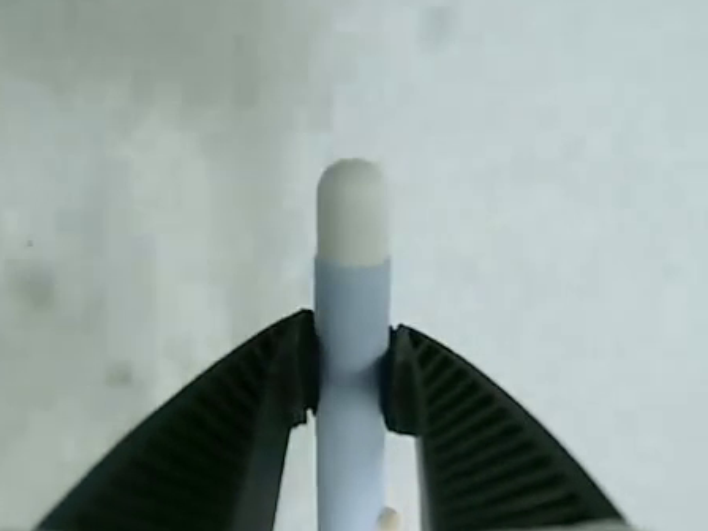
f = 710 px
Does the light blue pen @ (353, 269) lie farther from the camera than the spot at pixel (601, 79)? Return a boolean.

False

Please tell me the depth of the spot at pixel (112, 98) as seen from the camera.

Roughly 17.6 cm

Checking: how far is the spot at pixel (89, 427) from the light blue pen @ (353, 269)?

Roughly 11.2 cm

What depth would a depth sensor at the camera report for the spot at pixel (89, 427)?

Roughly 20.1 cm

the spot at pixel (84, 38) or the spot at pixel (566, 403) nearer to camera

The spot at pixel (84, 38)

